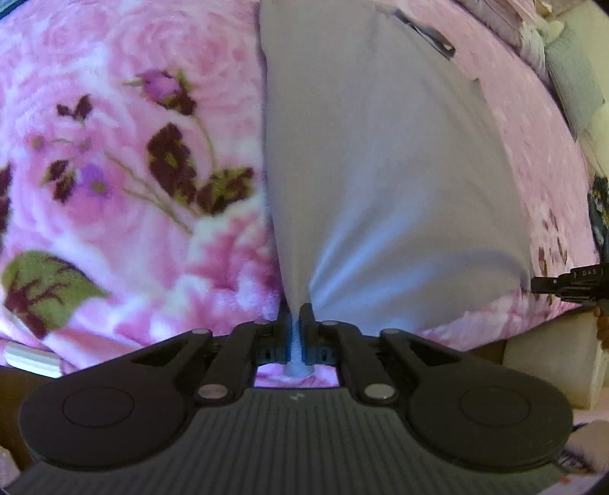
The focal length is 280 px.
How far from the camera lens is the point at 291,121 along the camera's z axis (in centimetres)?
17.9

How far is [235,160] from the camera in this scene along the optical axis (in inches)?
6.51

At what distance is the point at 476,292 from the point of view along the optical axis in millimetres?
220

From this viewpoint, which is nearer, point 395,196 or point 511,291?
point 395,196

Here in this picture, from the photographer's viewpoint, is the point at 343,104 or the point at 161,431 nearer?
the point at 161,431

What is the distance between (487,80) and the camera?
0.37 meters

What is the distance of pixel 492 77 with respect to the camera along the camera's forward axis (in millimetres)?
385

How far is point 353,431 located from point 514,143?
0.50m

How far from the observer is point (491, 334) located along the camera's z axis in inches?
9.47

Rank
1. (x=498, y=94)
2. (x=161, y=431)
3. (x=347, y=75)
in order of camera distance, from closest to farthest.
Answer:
(x=161, y=431), (x=347, y=75), (x=498, y=94)

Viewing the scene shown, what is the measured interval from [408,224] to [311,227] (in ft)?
0.26

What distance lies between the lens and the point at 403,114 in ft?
0.74

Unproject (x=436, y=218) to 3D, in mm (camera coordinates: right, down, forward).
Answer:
(114, -19, 209)

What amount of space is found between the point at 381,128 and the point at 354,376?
0.20 m

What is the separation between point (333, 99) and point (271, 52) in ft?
0.21

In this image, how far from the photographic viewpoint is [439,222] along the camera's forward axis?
21.0 centimetres

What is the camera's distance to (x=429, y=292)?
193mm

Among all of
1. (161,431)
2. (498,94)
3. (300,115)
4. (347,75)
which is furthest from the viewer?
(498,94)

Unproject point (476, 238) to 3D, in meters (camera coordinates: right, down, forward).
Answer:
(0.169, -0.002, 0.227)

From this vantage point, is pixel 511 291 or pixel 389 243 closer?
pixel 389 243

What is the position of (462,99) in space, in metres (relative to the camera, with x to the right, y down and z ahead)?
(0.215, -0.184, 0.286)

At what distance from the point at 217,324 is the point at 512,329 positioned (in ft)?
1.13

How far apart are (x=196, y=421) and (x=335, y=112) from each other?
0.21 meters
